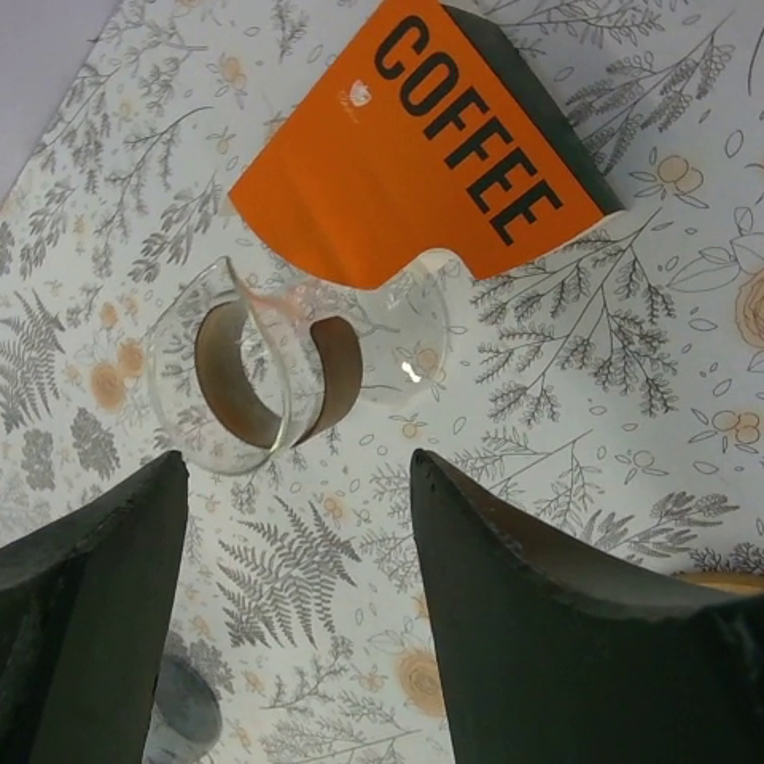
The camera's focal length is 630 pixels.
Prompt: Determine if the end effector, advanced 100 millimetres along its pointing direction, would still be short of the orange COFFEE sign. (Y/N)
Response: Y

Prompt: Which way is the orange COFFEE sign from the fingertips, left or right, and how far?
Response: 47 millimetres right

